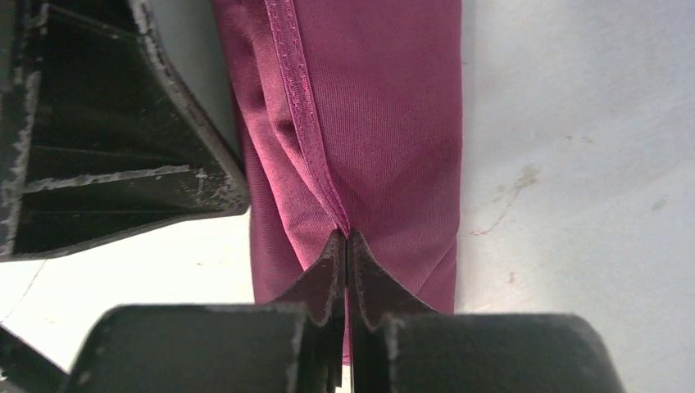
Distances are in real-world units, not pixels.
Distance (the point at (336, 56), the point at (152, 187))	0.077 metres
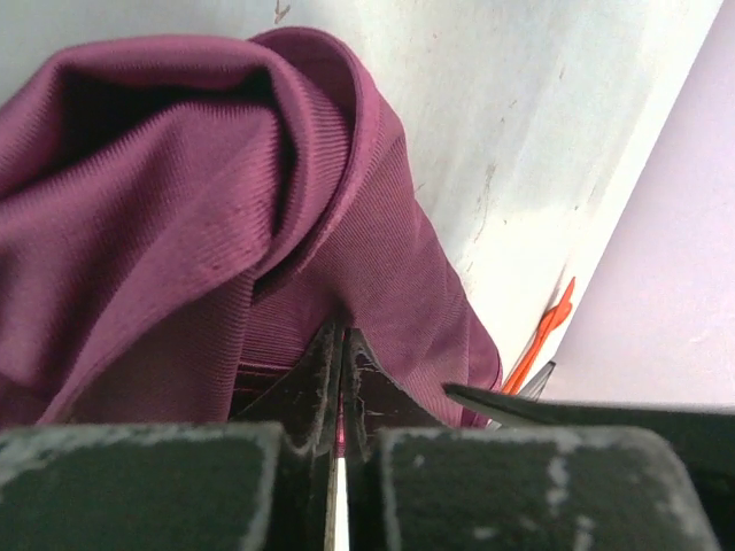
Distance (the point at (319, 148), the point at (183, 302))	0.033 metres
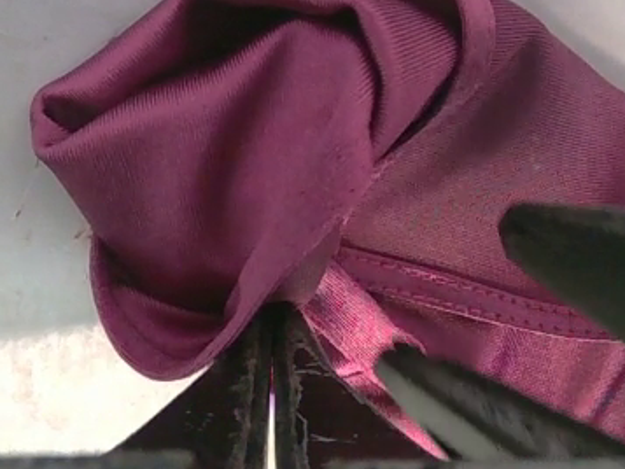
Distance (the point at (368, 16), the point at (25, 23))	0.051 metres
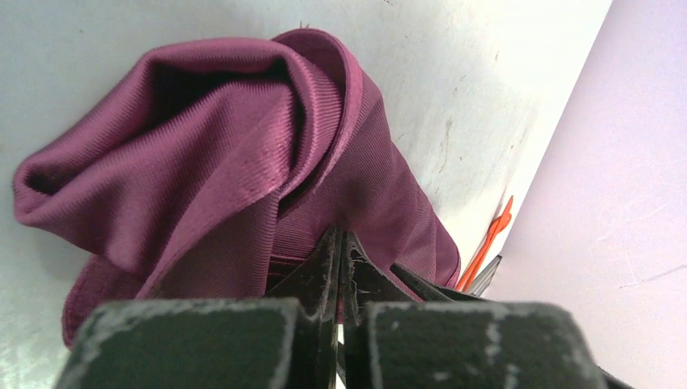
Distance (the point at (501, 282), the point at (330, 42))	0.883 metres
